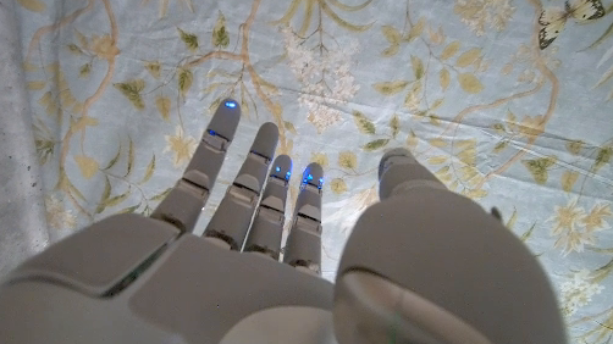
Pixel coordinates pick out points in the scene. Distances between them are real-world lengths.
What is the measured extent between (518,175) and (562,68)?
154mm

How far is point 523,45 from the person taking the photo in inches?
17.09

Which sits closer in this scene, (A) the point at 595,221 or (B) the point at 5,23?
(B) the point at 5,23

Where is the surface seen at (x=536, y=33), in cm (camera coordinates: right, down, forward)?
(32.5, -18.1, 43.0)

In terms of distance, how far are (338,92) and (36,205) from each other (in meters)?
0.610

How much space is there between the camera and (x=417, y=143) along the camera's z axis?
0.469m

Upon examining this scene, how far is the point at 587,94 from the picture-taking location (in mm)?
457

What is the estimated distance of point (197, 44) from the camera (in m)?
0.415

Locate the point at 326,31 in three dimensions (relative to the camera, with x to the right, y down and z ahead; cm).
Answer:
(2.7, -19.1, 41.7)

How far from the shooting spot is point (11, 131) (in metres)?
0.441

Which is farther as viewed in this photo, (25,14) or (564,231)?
(564,231)

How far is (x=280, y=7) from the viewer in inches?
15.98

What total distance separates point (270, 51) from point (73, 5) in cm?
30.5

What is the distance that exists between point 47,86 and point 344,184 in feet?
1.727

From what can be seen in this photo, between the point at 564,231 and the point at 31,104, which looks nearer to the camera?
the point at 31,104

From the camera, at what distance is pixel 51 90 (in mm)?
428

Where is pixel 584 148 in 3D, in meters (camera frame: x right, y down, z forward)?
(0.443, -0.033, 0.481)

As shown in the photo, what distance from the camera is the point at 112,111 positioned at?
440mm

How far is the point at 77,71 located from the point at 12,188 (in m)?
0.247

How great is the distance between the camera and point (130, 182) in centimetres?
47.4

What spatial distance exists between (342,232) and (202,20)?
0.400m
